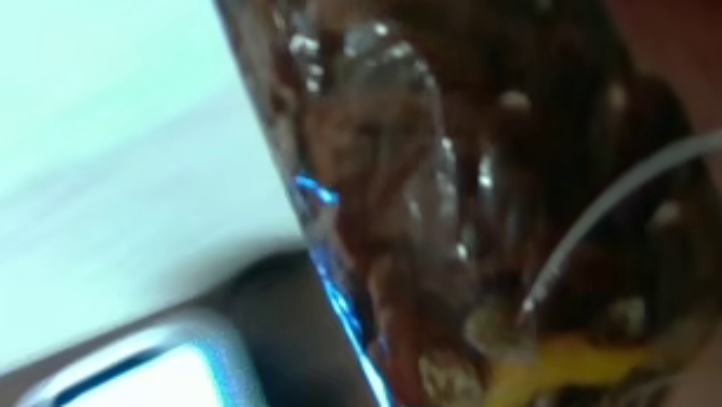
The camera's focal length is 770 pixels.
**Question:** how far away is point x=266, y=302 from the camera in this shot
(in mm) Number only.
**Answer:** 379

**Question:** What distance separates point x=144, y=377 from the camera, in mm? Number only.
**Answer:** 371

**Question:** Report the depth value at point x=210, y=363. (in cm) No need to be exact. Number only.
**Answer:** 36

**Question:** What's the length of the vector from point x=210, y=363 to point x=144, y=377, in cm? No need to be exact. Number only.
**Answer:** 3

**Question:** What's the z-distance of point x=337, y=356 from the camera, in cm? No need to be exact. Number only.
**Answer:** 35

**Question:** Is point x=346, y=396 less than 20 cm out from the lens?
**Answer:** No.

